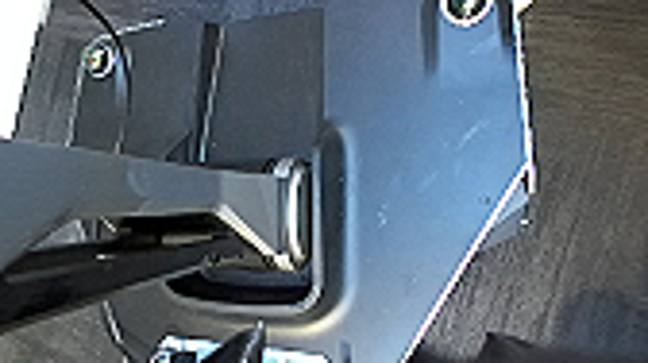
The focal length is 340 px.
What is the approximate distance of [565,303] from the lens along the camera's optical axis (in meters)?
0.589

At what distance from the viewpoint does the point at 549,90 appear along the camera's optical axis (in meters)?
0.640

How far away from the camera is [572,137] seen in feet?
2.037

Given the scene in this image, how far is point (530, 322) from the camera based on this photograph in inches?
23.38

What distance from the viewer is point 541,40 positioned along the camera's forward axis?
65.3 cm

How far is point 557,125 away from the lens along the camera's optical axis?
2.064 feet

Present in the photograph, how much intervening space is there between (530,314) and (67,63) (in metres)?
1.268

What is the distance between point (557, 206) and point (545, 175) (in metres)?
0.060

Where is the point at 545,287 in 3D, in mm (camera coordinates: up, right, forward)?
(-184, 413, 599)

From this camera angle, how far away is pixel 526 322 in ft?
1.953

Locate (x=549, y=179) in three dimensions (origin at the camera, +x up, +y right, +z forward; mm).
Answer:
(9, 436, 622)

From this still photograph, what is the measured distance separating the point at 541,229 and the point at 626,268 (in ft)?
0.467

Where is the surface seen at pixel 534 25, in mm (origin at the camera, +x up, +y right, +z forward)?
(315, 433, 660)

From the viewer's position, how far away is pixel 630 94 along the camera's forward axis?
60.8cm

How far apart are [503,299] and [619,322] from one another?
18.2 cm

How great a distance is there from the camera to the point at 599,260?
1.925 ft

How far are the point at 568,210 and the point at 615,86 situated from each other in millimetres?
245

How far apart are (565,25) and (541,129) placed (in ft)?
0.700
